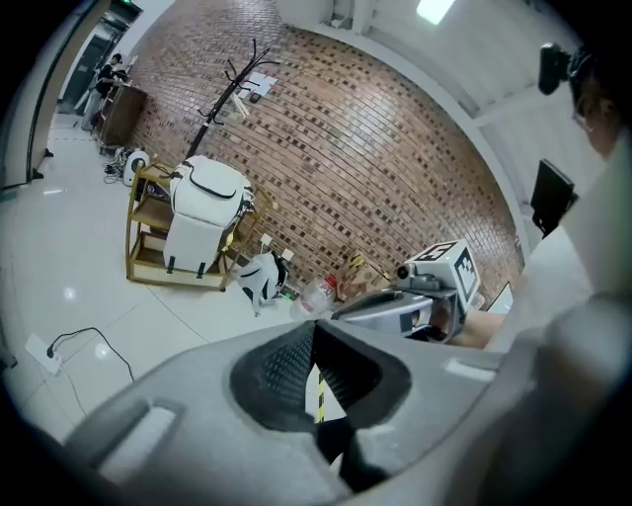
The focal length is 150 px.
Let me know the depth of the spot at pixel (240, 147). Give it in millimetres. 1076
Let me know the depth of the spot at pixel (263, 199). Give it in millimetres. 1185
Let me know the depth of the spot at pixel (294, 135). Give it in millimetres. 1035
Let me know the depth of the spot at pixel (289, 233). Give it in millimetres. 1277
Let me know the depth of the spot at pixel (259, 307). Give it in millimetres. 1054
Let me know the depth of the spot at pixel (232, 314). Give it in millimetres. 917
